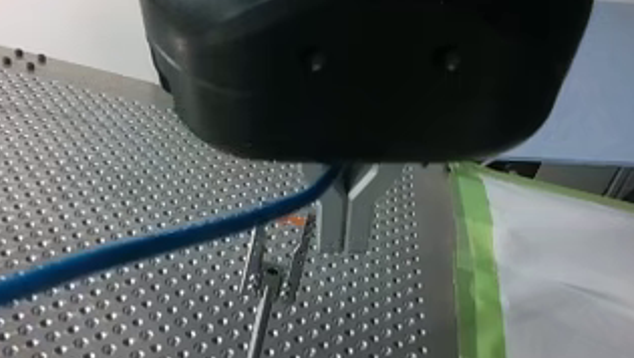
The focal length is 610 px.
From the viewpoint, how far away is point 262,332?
1.203 ft

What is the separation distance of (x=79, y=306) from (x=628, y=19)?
101.1 cm

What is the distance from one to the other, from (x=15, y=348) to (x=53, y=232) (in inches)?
5.12

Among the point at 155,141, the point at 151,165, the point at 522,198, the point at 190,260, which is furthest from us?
the point at 522,198

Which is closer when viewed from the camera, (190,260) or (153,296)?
(153,296)

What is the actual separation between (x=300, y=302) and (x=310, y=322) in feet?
0.078

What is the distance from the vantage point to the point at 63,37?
1.245 metres

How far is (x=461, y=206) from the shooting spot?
0.698 metres

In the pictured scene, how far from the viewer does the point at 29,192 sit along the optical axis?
1.806 ft

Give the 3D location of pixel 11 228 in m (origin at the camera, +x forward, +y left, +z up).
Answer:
(0.506, 0.257, -0.041)

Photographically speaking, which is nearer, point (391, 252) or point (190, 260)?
point (190, 260)

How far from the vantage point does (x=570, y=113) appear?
862 millimetres

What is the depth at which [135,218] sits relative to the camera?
552mm

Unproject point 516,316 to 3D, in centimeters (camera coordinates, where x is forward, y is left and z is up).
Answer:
(55.3, -18.0, -12.5)

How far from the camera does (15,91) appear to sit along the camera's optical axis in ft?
2.292

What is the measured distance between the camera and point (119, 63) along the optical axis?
4.157 feet

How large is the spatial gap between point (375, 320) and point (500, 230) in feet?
0.765

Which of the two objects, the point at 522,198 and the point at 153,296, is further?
the point at 522,198

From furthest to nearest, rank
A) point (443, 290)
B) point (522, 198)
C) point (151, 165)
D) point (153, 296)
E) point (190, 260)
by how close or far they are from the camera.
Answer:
point (522, 198) > point (151, 165) > point (443, 290) > point (190, 260) > point (153, 296)

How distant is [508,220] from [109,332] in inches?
17.91

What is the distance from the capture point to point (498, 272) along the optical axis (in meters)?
0.604

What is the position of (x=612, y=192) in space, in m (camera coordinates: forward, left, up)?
(1.285, -0.609, -0.028)

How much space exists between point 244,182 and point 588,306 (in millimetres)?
365
